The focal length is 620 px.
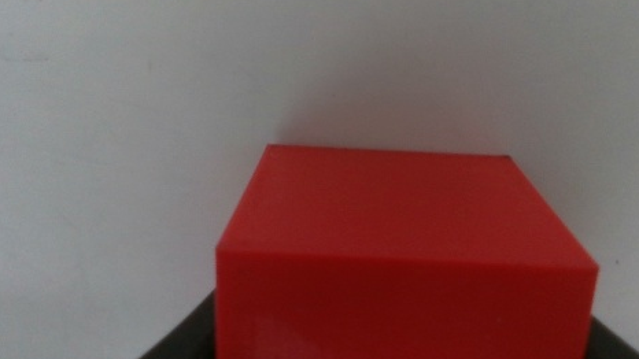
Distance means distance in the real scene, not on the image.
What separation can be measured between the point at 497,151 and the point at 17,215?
99 millimetres

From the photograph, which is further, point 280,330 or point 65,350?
point 65,350

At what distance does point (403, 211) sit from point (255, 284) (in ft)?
0.085

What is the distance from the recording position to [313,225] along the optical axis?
0.085 metres

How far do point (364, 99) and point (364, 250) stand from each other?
1.88 inches

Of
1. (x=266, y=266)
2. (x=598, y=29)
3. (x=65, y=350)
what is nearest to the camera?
(x=266, y=266)

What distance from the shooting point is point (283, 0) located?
0.116 m

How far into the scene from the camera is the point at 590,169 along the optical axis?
0.400 ft

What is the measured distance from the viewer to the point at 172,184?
0.127 metres

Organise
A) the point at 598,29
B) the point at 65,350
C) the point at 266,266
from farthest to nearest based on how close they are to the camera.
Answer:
the point at 65,350 → the point at 598,29 → the point at 266,266

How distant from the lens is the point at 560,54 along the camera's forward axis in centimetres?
11.6

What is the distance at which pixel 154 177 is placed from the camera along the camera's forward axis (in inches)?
5.00

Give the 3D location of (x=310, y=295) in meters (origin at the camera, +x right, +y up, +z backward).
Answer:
(-0.001, -0.015, -0.079)

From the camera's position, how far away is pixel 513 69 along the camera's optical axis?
0.384 ft

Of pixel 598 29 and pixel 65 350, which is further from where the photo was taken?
pixel 65 350

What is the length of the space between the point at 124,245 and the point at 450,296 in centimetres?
7.8

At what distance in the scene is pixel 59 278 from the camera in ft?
0.442

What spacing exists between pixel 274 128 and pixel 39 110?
4.7 cm

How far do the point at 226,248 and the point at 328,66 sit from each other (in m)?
0.052

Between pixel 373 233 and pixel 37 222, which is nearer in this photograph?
pixel 373 233

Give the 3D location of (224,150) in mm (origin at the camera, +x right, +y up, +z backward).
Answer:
(-19, 6, -125)

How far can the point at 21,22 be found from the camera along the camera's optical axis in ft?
0.392

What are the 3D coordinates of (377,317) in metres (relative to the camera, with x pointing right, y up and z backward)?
(0.007, -0.018, -0.080)
